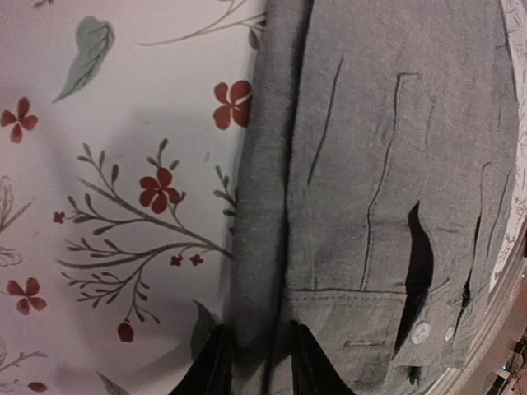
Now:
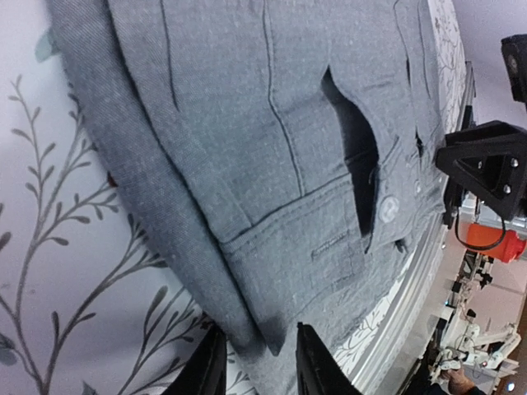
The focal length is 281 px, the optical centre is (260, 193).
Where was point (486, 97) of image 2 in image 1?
out of view
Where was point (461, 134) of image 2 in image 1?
moved
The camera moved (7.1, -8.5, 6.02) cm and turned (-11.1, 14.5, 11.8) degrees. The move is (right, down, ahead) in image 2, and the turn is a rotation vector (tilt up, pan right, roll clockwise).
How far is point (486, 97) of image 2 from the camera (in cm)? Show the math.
Match in image 1: out of view, so can't triangulate
Depth ≈ 42.4 cm
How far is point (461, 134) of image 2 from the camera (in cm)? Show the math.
Match in image 1: it moved, so can't triangulate
Depth ≈ 19.7 cm
